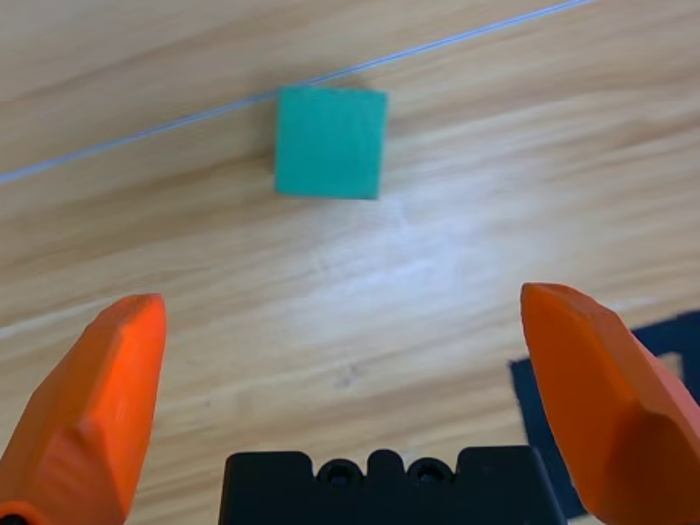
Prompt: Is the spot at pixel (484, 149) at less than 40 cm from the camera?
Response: yes

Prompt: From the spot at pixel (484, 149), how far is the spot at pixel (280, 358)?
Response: The estimated distance from the spot at pixel (280, 358) to the spot at pixel (484, 149) is 135 mm.

